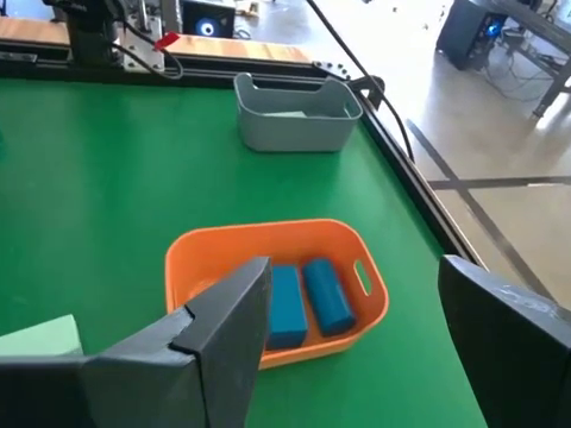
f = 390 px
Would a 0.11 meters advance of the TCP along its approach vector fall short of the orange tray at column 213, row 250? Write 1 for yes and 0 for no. 1
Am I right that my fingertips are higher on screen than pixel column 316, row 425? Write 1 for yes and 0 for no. 1.
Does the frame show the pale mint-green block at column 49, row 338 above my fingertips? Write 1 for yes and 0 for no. 0.
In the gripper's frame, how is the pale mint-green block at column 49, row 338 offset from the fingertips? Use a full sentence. Move the gripper 0.198 meters to the left, 0.114 meters down and 0.114 meters forward.
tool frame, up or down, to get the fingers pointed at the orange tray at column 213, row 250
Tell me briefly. It's down.
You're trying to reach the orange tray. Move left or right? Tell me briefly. It's left for the orange tray.
